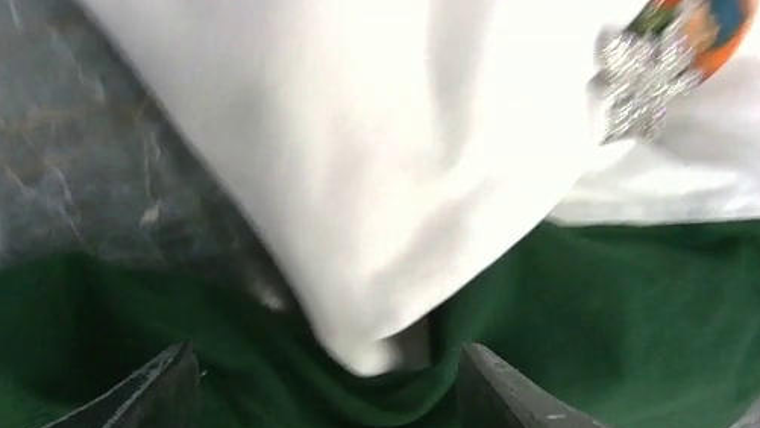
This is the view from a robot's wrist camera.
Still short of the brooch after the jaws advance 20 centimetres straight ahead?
no
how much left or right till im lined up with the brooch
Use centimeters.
The sideways correction needed to align the end effector with the brooch is 11 centimetres to the right.
